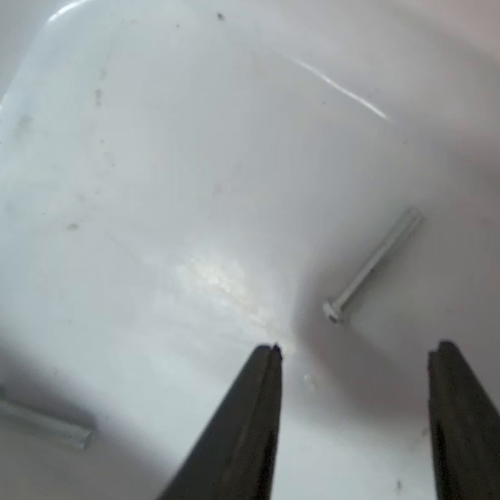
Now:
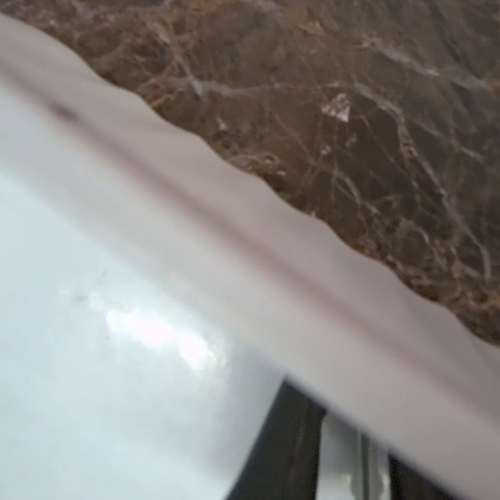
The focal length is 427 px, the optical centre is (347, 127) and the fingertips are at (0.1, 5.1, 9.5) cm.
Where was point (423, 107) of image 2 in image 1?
out of view
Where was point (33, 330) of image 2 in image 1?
[179, 218]
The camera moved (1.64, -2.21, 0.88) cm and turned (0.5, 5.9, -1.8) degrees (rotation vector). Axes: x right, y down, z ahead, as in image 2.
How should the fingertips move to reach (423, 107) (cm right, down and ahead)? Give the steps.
In image 1: out of view, so can't triangulate
Depth ≈ 9.9 cm
Right of the camera = (x - centre x) · depth / focal length = (423 - 347) · 9.9 / 427 = 1.8 cm
Down from the camera = (y - centre y) · depth / focal length = (107 - 127) · 9.9 / 427 = -0.5 cm
Offset = (right, down, depth) - fingertips = (1.8, -0.5, 9.9) - (0.1, 5.1, 9.5) = (1.7, -5.6, 0.4) cm
If I closed now, would that point be between the fingertips? no
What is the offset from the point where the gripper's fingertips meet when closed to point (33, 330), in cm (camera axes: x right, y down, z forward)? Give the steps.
In image 1: (179, 218)
Lens distortion: small
Corrected for the turn = (179, 218) rotated by (-0.5, -5.9, 1.8) degrees = (122, 220)
Parallax in y = 220 - 330 = -110 px
Pixels from centre = 220 - 127 = 93 px
Depth = (focal length · move down - pixels from centre · move ahead) / parallax = (427 · (-2.21) - 93 · 0.88) / (-110) = (-943.67 - 81.84) / (-110) = -1025.51 / (-110) = 9.3 cm
Right of the camera ≈ -6.9 cm
Down from the camera ≈ 4.2 cm
Offset = (right, down, depth) - fingertips = (-6.9, 4.2, 9.3) - (0.1, 5.1, 9.5) = (-7.0, -0.9, -0.2) cm
If I closed now, would that point be between the fingertips? no
